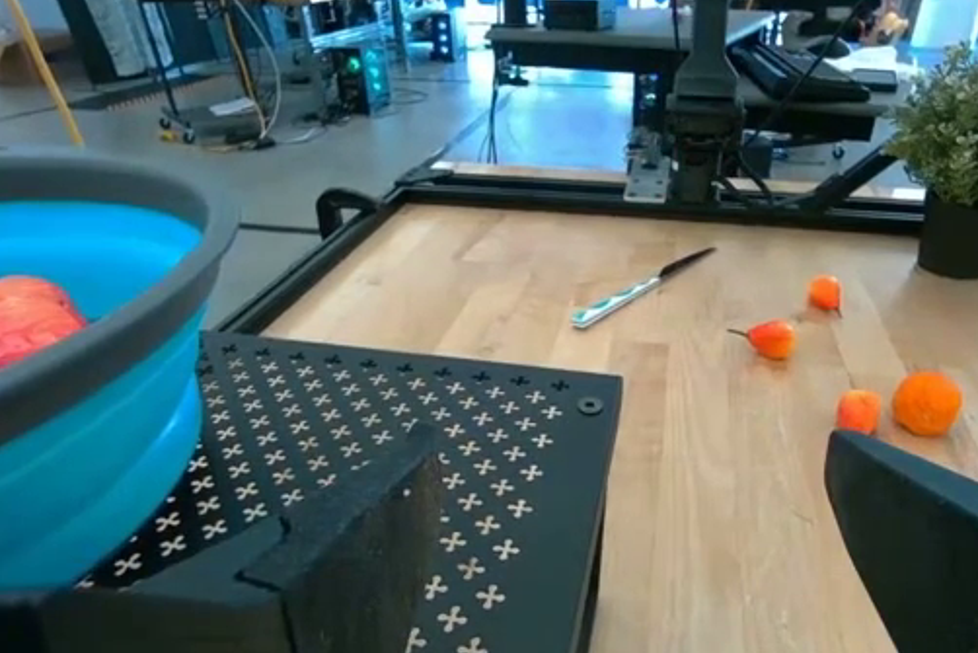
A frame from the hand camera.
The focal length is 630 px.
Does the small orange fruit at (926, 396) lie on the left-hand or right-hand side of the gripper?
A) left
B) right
B) right
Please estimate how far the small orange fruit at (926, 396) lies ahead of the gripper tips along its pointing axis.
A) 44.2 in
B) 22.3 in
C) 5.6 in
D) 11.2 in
D) 11.2 in
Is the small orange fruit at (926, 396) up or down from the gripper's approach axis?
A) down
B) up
A) down
